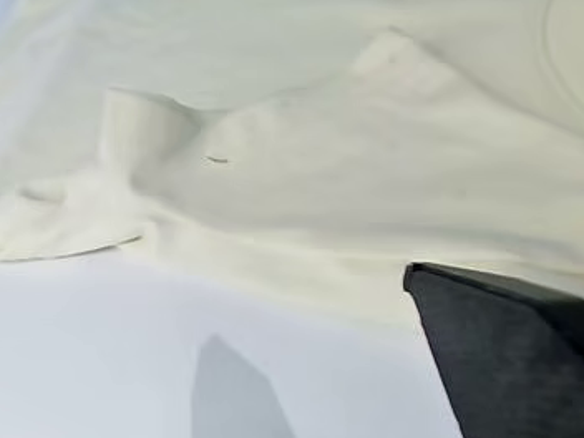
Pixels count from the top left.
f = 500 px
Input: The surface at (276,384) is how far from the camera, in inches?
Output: 5.7 inches
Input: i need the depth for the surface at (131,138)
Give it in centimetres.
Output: 23.3 centimetres
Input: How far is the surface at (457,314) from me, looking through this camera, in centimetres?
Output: 8.6 centimetres
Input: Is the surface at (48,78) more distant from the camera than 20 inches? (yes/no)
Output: no
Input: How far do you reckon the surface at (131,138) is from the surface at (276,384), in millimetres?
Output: 143 millimetres
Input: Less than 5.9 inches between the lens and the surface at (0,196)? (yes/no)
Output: no
